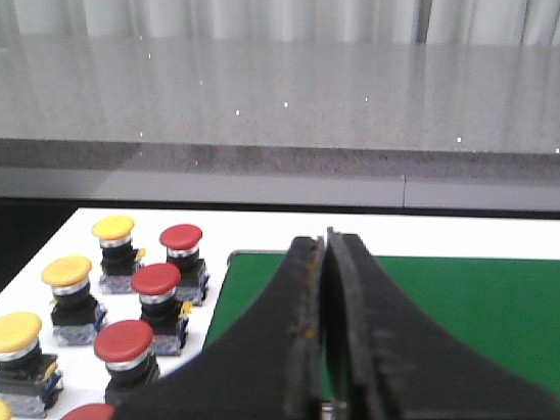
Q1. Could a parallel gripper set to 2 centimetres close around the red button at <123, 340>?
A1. no

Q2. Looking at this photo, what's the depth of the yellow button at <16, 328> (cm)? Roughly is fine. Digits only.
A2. 35

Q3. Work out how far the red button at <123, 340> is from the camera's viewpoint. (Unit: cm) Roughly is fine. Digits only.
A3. 34

